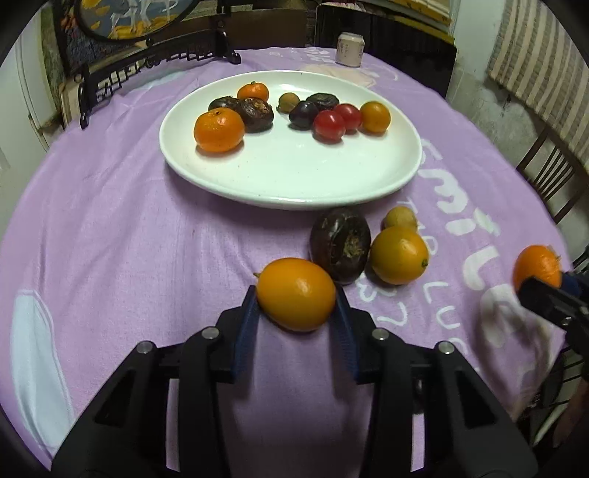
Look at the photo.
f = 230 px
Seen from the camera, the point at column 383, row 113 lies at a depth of 8.0 inches.
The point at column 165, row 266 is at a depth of 5.1 inches.
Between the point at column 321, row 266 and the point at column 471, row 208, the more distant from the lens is the point at column 471, row 208.
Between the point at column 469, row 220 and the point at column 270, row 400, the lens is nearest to the point at column 270, row 400.
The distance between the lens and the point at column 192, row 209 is 6.2 inches.
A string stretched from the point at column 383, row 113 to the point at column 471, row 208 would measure 5.4 inches.
